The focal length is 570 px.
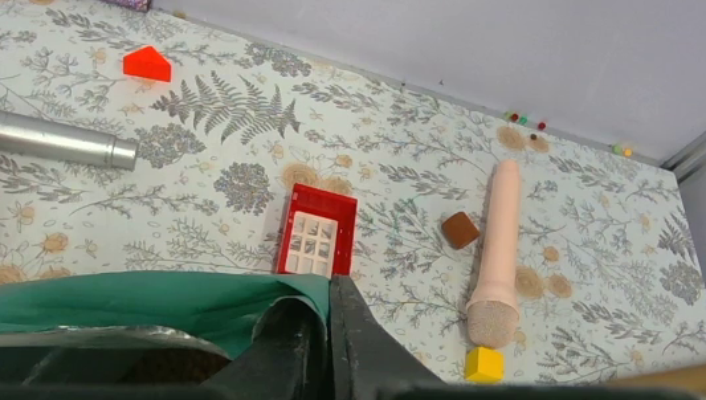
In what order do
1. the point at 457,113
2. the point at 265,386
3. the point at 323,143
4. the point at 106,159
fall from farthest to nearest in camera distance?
the point at 457,113, the point at 323,143, the point at 106,159, the point at 265,386

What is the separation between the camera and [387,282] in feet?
1.83

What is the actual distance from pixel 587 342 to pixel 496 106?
32.4cm

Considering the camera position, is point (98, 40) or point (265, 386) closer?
point (265, 386)

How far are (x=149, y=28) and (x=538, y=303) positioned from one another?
20.58 inches

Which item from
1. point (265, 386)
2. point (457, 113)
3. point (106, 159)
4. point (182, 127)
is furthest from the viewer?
point (457, 113)

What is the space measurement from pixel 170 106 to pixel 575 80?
1.598ft

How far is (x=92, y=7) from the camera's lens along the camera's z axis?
0.63m

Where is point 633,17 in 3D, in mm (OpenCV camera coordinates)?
(309, -200, 645)

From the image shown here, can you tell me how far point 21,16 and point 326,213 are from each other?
38.7 centimetres

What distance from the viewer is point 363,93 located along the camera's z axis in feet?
2.28

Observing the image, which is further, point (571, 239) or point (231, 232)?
point (571, 239)

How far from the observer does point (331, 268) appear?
0.54 metres

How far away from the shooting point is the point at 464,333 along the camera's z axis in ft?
1.82

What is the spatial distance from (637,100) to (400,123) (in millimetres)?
311

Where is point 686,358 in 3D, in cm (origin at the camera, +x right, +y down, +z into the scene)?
(36.1, 17.2, 62.3)

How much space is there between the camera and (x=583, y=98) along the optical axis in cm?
74.8

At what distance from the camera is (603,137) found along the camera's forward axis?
79.6cm

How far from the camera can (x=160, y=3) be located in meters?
0.68

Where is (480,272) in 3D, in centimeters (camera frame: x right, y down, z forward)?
(12.6, 7.2, 57.6)

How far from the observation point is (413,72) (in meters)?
0.73

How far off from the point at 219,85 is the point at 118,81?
0.10 metres

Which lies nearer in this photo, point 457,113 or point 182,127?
point 182,127
